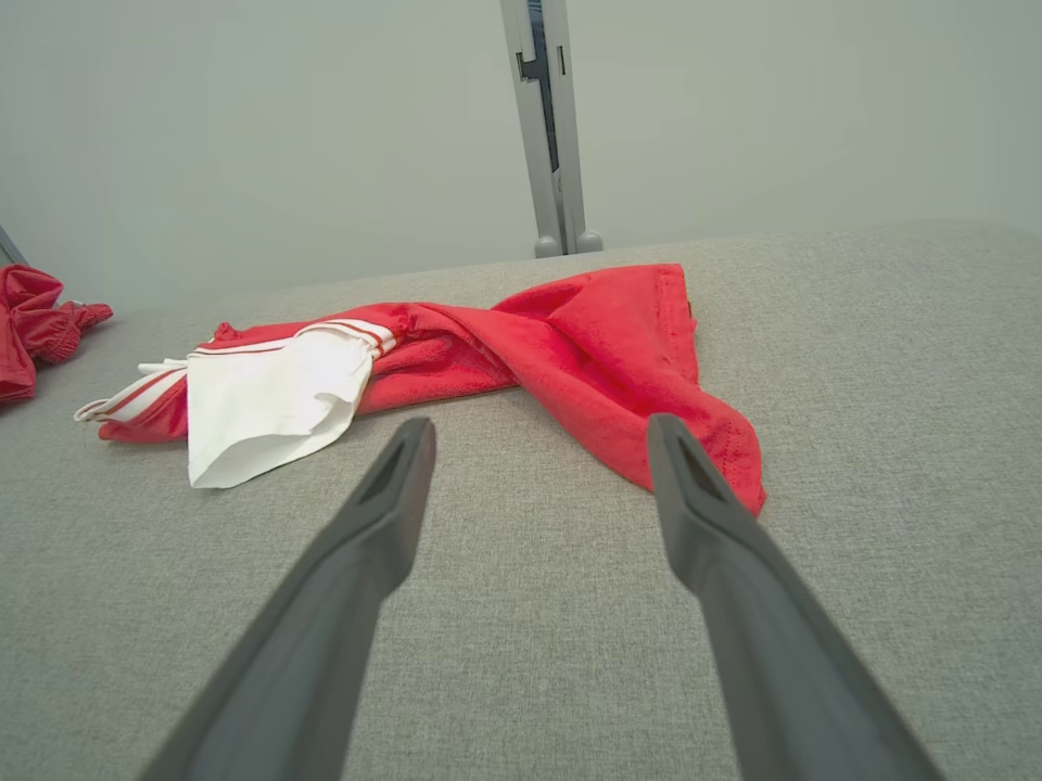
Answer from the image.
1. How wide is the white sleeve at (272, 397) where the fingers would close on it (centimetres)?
11.5
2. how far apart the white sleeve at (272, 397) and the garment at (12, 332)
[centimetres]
33.2
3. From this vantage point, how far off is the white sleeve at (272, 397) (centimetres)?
33.7
